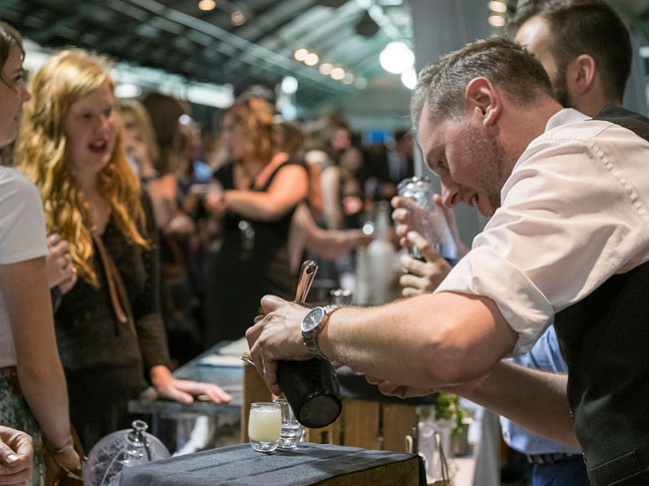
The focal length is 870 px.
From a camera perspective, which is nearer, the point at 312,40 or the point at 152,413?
the point at 152,413

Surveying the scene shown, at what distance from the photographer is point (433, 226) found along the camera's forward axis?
2.31m

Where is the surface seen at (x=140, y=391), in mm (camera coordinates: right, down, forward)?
(-565, 457, 2657)

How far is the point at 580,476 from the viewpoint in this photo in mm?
2110

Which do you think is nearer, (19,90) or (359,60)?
(19,90)

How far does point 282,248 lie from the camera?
481 centimetres

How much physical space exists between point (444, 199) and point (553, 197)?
54 cm

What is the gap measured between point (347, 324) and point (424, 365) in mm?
160

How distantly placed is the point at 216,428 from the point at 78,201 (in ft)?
2.60

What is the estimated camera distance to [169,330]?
16.7 feet

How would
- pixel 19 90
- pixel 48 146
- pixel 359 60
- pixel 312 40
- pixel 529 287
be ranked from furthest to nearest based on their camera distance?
pixel 359 60 → pixel 312 40 → pixel 48 146 → pixel 19 90 → pixel 529 287

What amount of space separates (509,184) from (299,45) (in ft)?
56.9

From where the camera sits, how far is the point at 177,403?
98.1 inches

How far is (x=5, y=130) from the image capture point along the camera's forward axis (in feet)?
6.30

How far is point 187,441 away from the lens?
268 cm

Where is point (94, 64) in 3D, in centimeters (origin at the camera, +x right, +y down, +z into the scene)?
(-71, -55, 267)

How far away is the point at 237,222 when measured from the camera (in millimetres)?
4779

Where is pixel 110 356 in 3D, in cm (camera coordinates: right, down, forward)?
(-63, 33, 255)

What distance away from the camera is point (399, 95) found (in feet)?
109

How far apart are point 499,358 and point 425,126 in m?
0.57

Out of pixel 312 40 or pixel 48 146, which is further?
pixel 312 40

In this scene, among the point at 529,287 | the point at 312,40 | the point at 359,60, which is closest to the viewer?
the point at 529,287

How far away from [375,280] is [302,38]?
12943 mm
